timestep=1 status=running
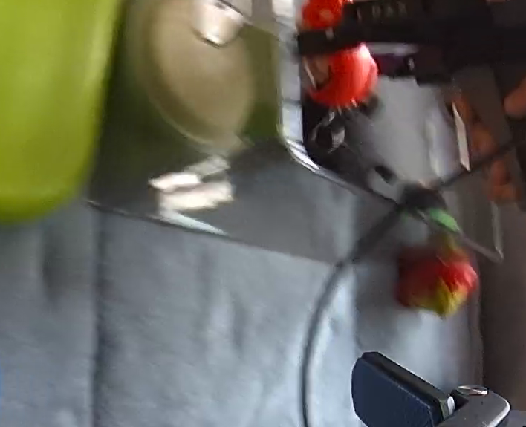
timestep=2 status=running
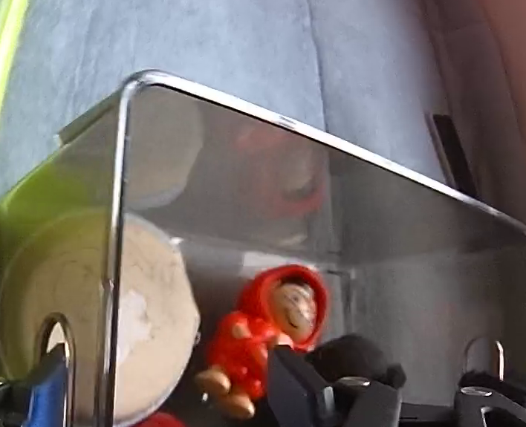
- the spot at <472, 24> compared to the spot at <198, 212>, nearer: the spot at <198, 212>
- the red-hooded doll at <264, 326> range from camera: 300 mm
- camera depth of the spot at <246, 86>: 429 mm
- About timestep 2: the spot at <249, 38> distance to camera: 452 mm
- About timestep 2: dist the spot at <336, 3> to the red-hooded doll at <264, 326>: 401 mm
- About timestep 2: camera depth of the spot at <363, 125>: 526 mm
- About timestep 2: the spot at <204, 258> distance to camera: 324 mm
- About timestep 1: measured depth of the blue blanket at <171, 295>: 347 mm
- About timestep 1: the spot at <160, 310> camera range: 337 mm
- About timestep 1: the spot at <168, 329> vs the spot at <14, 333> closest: the spot at <14, 333>
